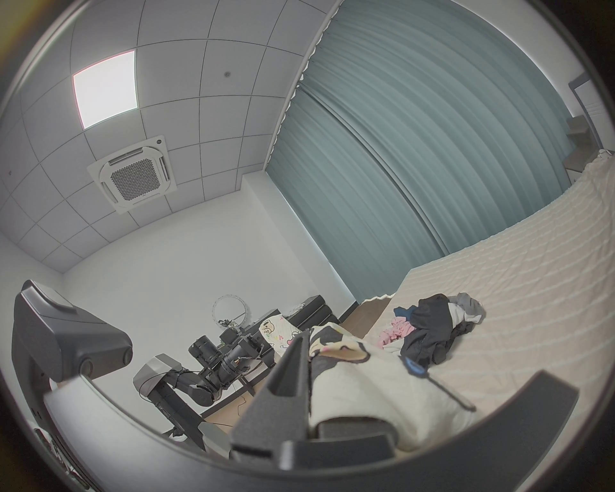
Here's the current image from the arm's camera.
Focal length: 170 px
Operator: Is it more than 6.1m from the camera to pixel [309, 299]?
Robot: No.
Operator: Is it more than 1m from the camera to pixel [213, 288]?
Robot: Yes.
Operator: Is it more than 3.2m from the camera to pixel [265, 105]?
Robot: No.
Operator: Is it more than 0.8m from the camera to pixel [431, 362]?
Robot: No.
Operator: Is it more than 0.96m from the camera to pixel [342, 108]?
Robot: Yes.
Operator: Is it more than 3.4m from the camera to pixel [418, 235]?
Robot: No.
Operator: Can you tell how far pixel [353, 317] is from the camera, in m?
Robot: 2.28m.
